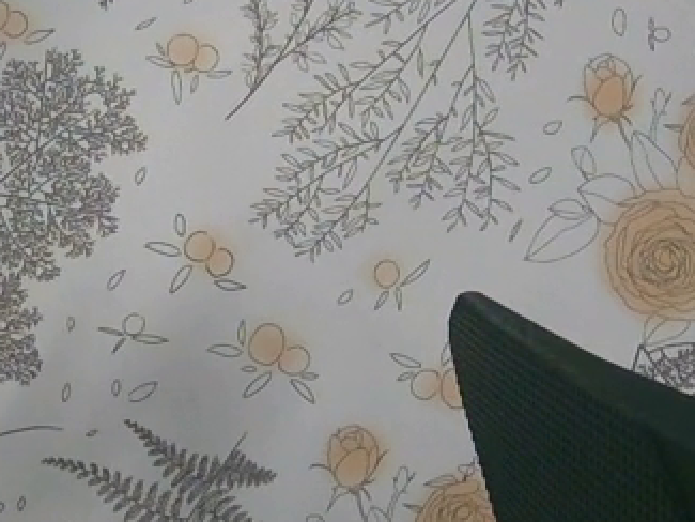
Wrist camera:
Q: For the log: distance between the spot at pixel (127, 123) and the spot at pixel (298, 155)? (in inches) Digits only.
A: 2.1
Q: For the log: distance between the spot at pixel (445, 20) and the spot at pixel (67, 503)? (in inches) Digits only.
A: 7.5
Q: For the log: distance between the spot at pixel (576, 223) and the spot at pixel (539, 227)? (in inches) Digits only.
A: 0.5
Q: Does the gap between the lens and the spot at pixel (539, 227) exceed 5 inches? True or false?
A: true
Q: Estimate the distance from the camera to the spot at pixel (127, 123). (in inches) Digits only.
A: 9.8
